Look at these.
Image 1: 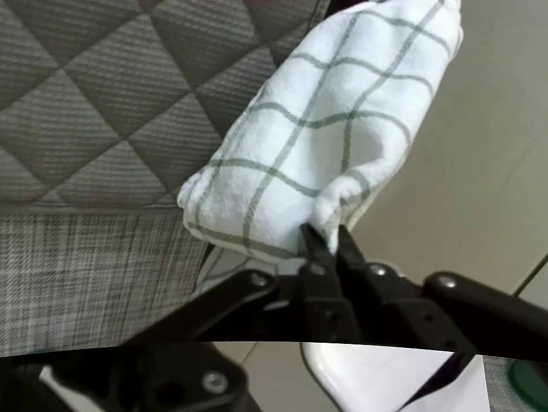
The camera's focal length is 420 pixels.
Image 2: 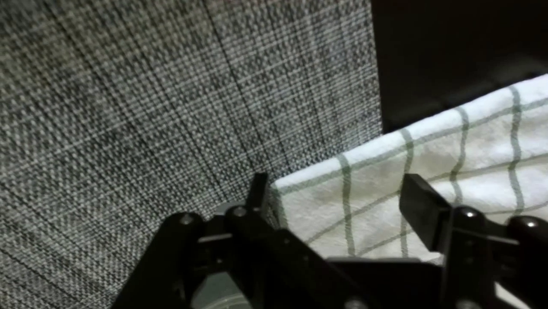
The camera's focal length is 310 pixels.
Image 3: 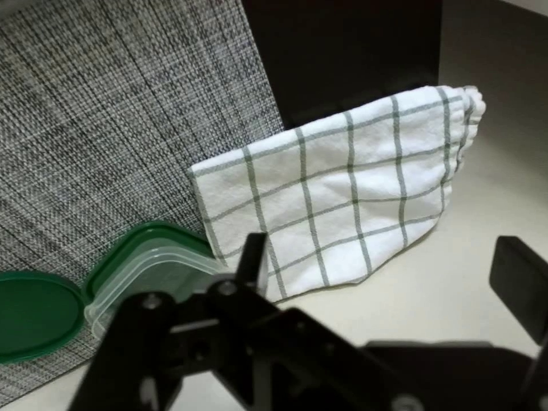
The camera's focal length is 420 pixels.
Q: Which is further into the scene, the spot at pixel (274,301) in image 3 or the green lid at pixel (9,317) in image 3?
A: the spot at pixel (274,301) in image 3
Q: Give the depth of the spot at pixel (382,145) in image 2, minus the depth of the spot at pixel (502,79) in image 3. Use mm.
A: -294 millimeters
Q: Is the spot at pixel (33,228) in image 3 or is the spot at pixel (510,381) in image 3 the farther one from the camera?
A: the spot at pixel (33,228) in image 3
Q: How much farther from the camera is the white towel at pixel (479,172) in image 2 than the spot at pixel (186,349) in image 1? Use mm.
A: 115 millimeters
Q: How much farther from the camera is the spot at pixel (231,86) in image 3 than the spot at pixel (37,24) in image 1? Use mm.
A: 63 millimeters
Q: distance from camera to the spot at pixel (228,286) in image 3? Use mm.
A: about 117 millimeters
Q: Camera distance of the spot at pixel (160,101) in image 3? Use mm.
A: about 251 millimeters
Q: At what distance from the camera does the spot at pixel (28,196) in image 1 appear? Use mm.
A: about 243 millimeters
